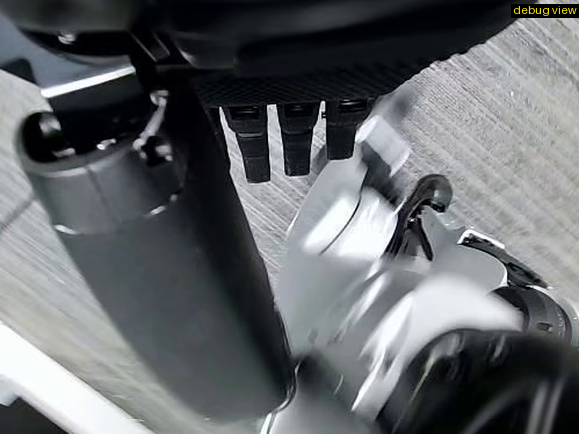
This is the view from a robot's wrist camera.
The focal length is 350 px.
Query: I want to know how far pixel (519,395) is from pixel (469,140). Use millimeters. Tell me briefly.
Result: Straight-line distance, pixel (519,395) to pixel (469,140): 627 millimeters.
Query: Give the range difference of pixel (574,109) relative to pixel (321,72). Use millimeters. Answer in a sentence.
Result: Relative to the camera, pixel (574,109) is deeper than pixel (321,72) by 538 millimeters.
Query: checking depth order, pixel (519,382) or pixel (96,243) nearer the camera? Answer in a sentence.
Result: When pixel (519,382) and pixel (96,243) are compared by distance to the camera, the closer is pixel (96,243).
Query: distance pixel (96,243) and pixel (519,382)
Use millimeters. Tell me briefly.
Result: From pixel (96,243) to pixel (519,382) it is 96 millimeters.
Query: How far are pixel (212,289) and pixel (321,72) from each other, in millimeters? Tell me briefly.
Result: The estimated distance from pixel (321,72) to pixel (212,289) is 48 millimeters.
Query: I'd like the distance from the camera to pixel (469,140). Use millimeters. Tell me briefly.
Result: Pixel (469,140) lies at roughly 627 millimeters from the camera.
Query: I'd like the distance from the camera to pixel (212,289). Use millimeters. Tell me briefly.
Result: Pixel (212,289) sits 71 millimeters from the camera.
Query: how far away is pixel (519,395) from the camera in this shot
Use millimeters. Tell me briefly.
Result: Pixel (519,395) is at a depth of 80 millimeters.
